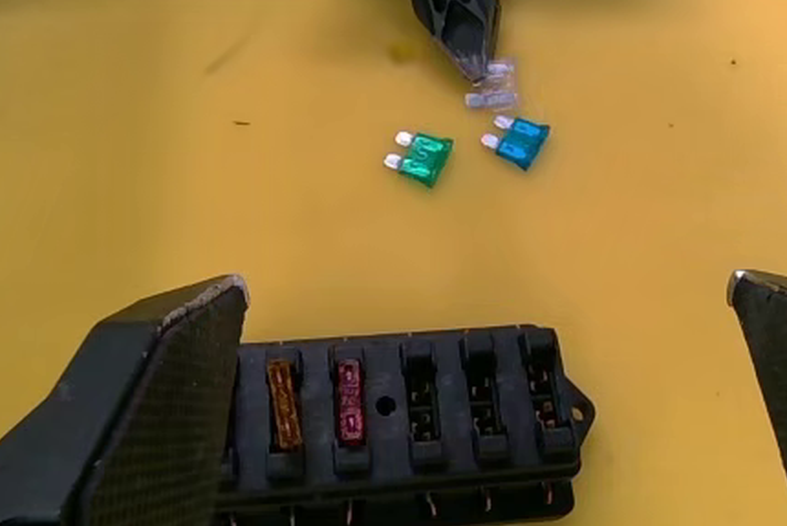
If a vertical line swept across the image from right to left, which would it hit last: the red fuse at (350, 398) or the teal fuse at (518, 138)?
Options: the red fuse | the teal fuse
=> the red fuse
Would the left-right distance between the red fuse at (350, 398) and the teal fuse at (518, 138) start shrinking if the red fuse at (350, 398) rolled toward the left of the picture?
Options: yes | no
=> no
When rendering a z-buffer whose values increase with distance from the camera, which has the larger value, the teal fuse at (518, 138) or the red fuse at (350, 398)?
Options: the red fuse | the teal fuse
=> the teal fuse
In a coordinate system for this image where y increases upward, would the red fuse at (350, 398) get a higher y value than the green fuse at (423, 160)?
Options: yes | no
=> no
